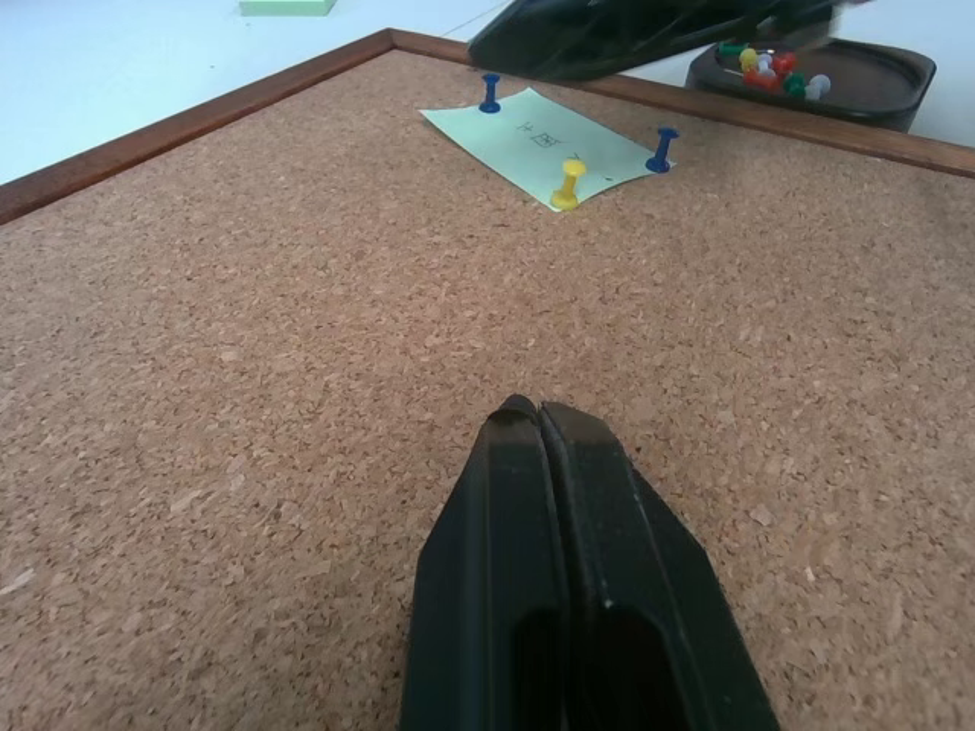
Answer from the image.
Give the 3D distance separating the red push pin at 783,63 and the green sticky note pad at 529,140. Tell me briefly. It's about 13.1 cm.
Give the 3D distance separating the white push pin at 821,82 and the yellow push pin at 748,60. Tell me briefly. Roughly 3.3 cm in a straight line.
